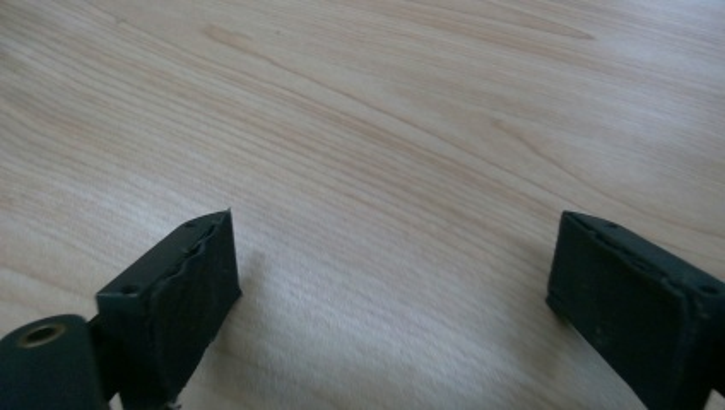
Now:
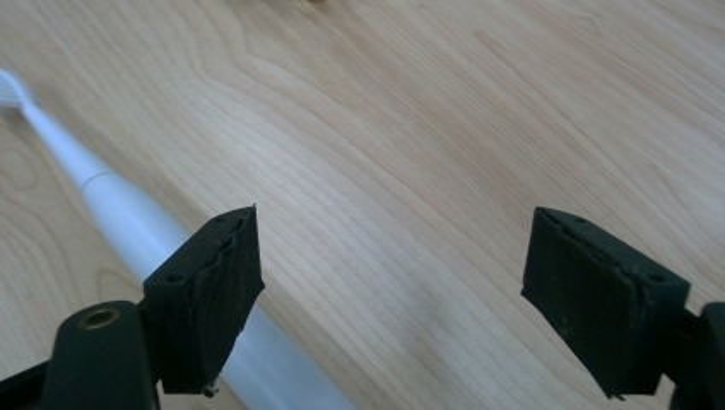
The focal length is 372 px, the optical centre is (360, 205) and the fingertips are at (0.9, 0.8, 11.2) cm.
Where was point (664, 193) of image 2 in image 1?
[524, 155]
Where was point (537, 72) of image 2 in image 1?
[300, 52]
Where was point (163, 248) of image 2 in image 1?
out of view
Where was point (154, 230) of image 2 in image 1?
out of view
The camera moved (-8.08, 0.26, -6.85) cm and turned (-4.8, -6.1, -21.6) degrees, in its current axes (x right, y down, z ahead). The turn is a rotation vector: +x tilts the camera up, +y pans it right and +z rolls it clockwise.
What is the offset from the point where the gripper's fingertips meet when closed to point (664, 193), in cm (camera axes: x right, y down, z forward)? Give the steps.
In image 1: (524, 155)
Lens distortion: small
Corrected for the turn = (524, 155) rotated by (4.8, 6.1, 21.6) degrees = (588, 196)
Parallax in x = 588 − 664 = -76 px
Pixels from centre = 588 − 360 = 228 px
Depth = (focal length × move right − pixels from centre × move ahead) / parallax = (372 × (-8.08) − 228 × (-6.85)) / (-76) = (-3005.76 − (-1561.8)) / (-76) = -1443.96 / (-76) = 19.0 cm
Right of the camera = (x − centre x) × depth / focal length = (664 − 360) × 19.0 / 372 = 15.5 cm
Down from the camera = (y − centre y) × depth / focal length = (193 − 205) × 19.0 / 372 = -0.6 cm
From the fingertips = (right, down, depth) − fingertips = (15.5, -0.6, 19.0) − (0.9, 0.8, 11.2) = (14.6, -1.4, 7.8) cm
Would the fingertips close on that exact spot? no
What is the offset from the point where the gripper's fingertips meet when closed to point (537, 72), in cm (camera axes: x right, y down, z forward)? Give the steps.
In image 1: (300, 52)
Lens distortion: small
Corrected for the turn = (300, 52) rotated by (4.8, 6.1, 21.6) degrees = (406, 11)
Parallax in x = 406 − 537 = -131 px
Pixels from centre = 406 − 360 = 46 px
Depth = (focal length × move right − pixels from centre × move ahead) / parallax = (372 × (-8.08) − 46 × (-6.85)) / (-131) = (-3005.76 − (-315.1)) / (-131) = -2690.66 / (-131) = 20.5 cm
Right of the camera ≈ 9.9 cm
Down from the camera ≈ -7.5 cm
From the fingertips = (right, down, depth) − fingertips = (9.9, -7.5, 20.5) − (0.9, 0.8, 11.2) = (9.0, -8.3, 9.3) cm
Would the fingertips close on that exact spot? no
